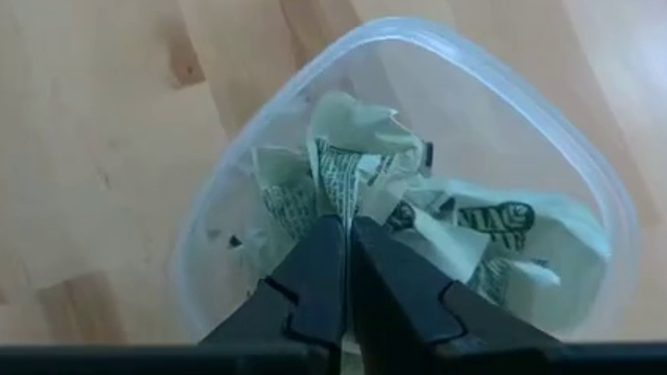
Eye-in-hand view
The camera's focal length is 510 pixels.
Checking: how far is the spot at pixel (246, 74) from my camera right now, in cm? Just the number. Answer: 15.8
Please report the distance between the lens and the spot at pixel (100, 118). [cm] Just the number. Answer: 14.7
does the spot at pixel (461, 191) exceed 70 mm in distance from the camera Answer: Yes.
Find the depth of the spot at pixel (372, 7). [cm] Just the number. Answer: 17.1
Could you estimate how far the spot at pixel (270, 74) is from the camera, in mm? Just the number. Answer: 160
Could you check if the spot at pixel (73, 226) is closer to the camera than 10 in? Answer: Yes.
